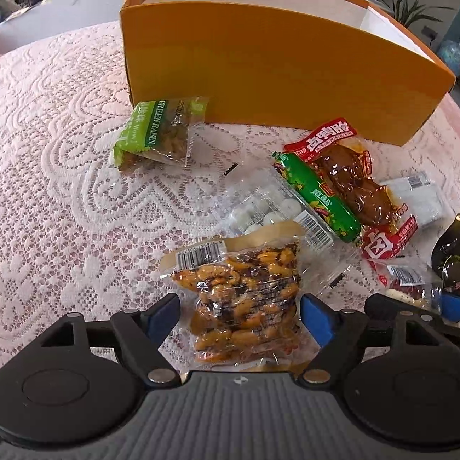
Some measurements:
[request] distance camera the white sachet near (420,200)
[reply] Approx. 8.1 inches
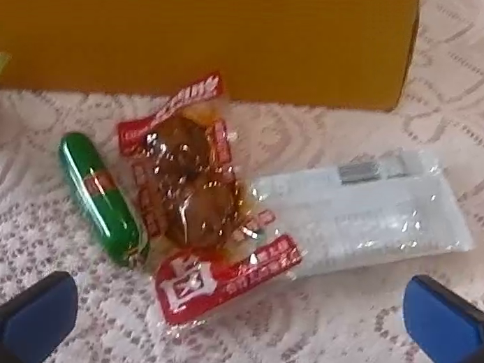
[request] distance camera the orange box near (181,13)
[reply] Approx. 10.3 inches
